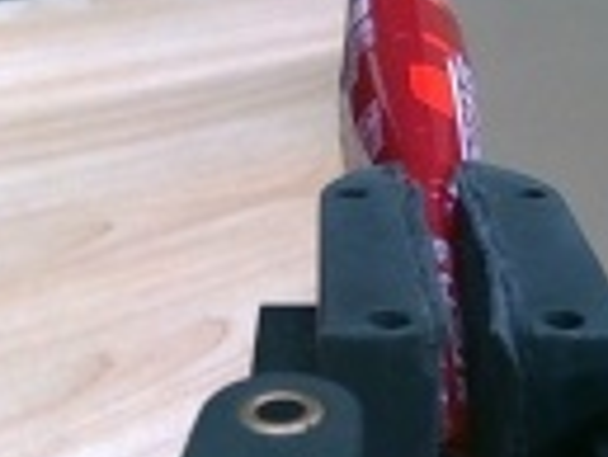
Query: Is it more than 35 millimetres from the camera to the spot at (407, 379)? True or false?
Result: true
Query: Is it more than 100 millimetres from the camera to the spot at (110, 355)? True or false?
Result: true
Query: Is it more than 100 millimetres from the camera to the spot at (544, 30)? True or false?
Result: true
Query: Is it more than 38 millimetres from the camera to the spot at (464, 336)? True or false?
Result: true
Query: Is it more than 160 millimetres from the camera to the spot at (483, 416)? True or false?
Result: false
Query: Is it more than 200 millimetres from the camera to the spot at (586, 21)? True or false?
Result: true
